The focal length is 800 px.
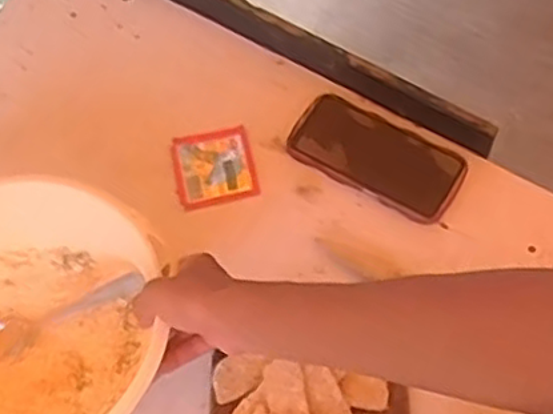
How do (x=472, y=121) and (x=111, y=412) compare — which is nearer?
(x=111, y=412)

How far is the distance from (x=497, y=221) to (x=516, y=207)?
0.96 inches

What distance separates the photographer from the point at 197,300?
547 millimetres

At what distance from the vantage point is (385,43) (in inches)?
72.78

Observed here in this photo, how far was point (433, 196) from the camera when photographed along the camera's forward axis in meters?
0.75

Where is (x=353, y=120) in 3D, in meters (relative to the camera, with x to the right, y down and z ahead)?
(0.077, -0.086, 0.796)

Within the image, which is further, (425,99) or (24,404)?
(425,99)

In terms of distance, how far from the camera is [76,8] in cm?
89.8

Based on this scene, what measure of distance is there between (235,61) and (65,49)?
0.18 metres

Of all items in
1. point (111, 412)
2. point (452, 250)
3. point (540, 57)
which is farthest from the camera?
point (540, 57)

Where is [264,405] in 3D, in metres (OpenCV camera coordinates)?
(-0.010, 0.161, 0.645)

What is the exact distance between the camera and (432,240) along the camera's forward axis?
0.74m

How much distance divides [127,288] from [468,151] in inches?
13.83

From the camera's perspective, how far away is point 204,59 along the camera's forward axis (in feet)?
2.82

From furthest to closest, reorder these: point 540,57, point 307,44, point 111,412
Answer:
1. point 540,57
2. point 307,44
3. point 111,412

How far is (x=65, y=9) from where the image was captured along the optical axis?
2.947 ft

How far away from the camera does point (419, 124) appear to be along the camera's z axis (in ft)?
2.64

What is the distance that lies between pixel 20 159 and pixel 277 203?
259 millimetres

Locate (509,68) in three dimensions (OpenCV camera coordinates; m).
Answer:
(0.509, -0.303, 1.733)

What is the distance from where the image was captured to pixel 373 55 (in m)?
1.84

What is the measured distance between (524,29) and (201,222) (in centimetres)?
130.3

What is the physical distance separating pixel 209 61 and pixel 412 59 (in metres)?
1.04
